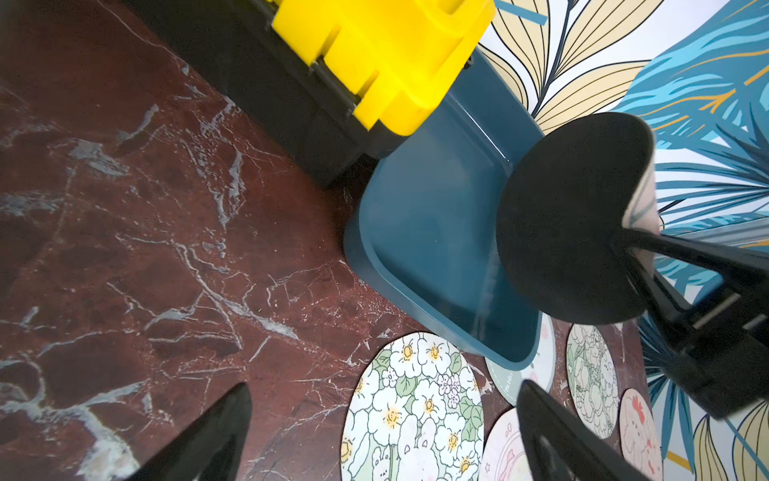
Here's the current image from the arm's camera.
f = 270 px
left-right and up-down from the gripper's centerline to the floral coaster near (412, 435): Right: 29 mm, down: 195 mm.
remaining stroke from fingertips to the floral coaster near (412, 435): 94 mm.
